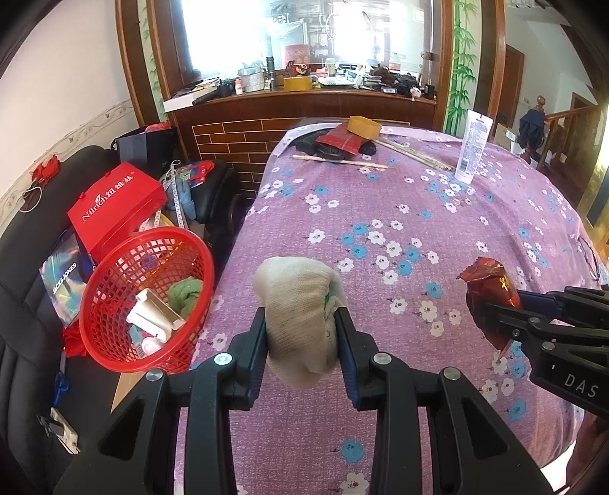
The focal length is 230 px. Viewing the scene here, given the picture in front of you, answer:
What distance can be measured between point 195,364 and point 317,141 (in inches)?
16.61

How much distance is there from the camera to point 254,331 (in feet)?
0.298

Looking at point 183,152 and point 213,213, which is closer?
point 213,213

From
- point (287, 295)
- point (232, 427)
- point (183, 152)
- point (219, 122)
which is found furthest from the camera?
point (183, 152)

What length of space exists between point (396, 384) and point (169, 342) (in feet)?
0.649

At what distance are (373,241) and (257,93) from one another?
80.1 cm

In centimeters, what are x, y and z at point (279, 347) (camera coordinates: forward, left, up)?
(9.3, 1.0, -3.9)

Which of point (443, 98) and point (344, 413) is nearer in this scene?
point (344, 413)

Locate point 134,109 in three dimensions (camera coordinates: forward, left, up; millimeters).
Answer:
(849, 926, 795)

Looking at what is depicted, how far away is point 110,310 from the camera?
0.816 ft

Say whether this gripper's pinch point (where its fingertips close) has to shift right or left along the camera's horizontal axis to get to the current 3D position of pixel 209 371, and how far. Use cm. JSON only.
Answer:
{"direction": "left", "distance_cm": 3.2}

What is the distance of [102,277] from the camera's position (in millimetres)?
245

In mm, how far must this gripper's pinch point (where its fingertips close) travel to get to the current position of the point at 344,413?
113

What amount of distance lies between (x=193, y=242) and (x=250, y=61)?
1.017 meters

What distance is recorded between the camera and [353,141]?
41.9 centimetres

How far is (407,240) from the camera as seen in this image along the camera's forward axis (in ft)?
0.978

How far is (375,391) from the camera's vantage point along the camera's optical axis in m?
0.065

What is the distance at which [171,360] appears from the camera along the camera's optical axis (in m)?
0.194

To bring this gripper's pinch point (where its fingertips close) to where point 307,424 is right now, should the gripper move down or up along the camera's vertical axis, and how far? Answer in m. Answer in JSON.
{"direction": "down", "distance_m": 0.108}

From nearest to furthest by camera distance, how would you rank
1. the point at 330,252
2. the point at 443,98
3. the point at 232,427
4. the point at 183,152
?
1. the point at 232,427
2. the point at 330,252
3. the point at 443,98
4. the point at 183,152

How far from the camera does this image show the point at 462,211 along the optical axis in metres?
0.337

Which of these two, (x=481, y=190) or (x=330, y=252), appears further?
(x=481, y=190)

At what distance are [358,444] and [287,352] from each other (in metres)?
0.137

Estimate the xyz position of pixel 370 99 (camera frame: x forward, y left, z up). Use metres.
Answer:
(0.700, -0.245, 0.564)

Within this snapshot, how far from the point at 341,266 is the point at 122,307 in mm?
333

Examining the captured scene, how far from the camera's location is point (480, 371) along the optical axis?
16.9cm

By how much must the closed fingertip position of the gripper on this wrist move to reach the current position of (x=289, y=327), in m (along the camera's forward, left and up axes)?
(-0.040, 0.005, 0.005)
